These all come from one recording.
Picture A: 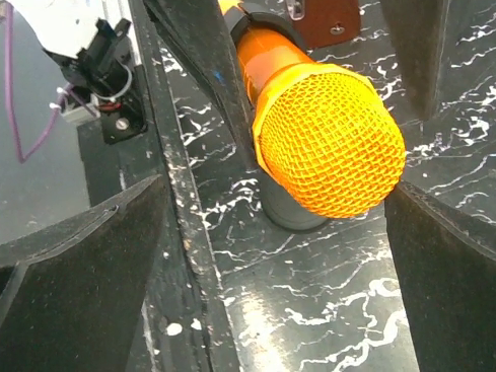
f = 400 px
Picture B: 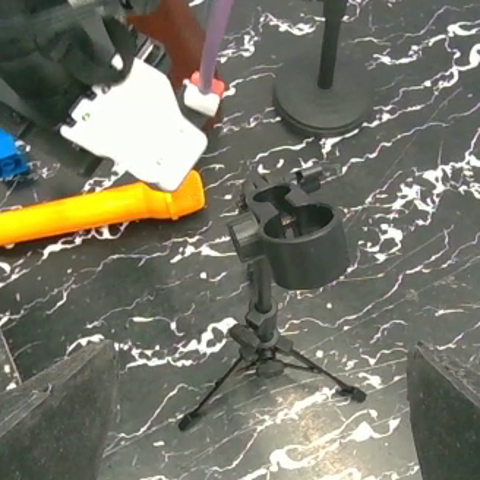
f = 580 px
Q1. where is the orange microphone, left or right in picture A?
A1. right

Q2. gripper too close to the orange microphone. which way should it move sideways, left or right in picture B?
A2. right

